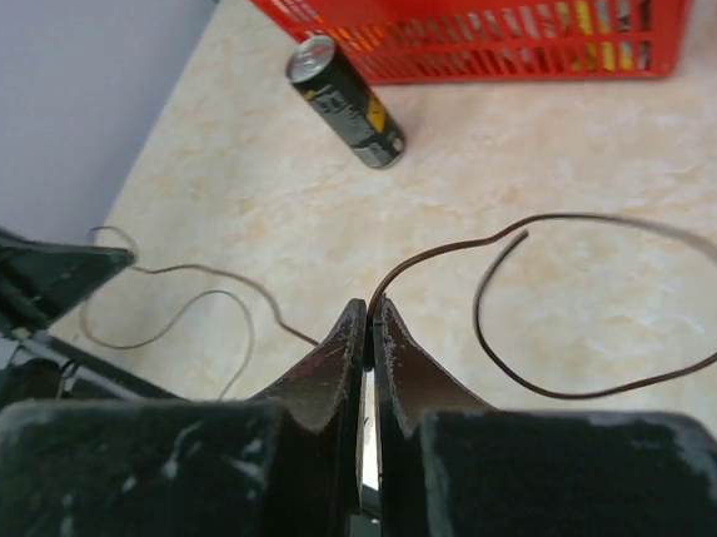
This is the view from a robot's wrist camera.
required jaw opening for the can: 2.1in
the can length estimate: 5.8in
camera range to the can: 16.9in
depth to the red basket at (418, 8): 17.2in
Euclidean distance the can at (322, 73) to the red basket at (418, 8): 4.1in
